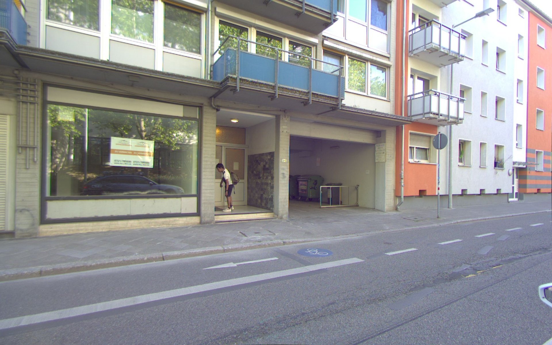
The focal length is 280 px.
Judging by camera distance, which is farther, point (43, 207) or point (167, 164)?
point (167, 164)

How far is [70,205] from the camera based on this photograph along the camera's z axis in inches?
264

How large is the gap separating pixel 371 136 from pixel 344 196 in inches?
132

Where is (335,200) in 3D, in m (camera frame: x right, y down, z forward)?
(2.89, 1.27, 14.31)

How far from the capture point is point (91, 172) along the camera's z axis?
60.9ft

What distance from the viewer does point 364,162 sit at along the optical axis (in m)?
13.2

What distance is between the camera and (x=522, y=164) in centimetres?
1878

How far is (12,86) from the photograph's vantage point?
6.11 m

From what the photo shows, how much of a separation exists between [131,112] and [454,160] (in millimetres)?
14836

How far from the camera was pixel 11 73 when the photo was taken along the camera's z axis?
606 cm

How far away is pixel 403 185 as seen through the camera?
41.0 feet

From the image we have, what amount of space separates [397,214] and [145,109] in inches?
369

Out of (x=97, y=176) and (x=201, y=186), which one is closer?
(x=201, y=186)

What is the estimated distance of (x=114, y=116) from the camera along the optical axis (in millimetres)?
7964

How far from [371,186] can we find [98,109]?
1070 cm

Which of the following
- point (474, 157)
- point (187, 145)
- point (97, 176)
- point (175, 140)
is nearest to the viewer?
point (187, 145)

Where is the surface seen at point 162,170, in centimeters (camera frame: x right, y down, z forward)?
(-602, -20, 1466)

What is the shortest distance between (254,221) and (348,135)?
571cm

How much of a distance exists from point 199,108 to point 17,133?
13.4 ft

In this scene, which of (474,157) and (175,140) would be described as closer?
(175,140)

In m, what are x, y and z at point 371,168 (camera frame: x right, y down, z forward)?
(4.26, -0.26, 12.86)

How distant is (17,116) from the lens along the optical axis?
6123 mm

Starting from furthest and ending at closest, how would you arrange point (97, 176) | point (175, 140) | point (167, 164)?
1. point (97, 176)
2. point (167, 164)
3. point (175, 140)
